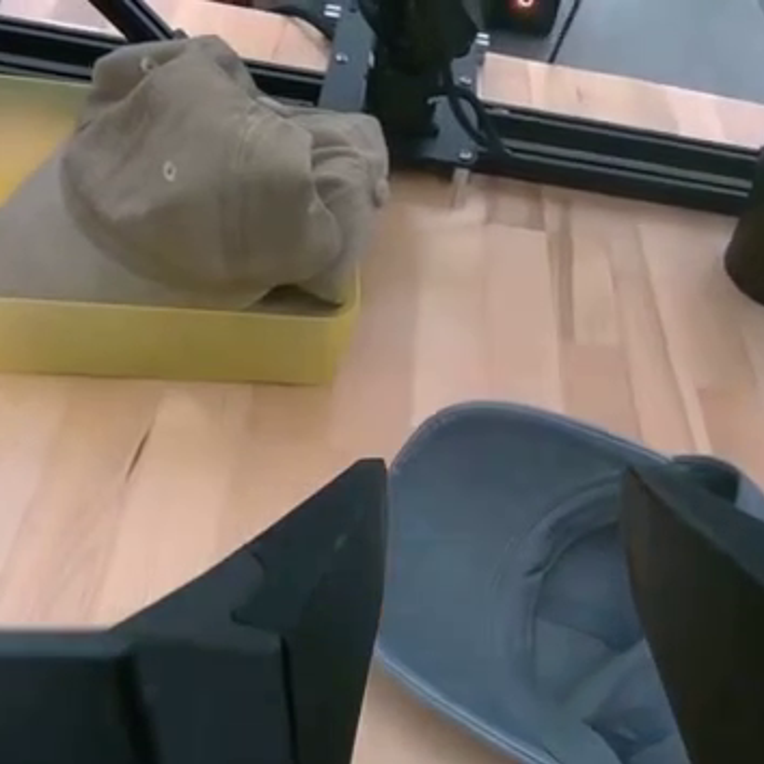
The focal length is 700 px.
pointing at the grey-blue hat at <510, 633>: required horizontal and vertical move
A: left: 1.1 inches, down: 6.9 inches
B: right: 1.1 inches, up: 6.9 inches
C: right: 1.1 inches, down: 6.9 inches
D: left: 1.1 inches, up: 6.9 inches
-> C: right: 1.1 inches, down: 6.9 inches
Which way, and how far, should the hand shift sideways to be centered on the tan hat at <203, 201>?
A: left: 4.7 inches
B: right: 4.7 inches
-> A: left: 4.7 inches
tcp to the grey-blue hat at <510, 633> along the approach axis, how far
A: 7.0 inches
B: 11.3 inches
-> A: 7.0 inches
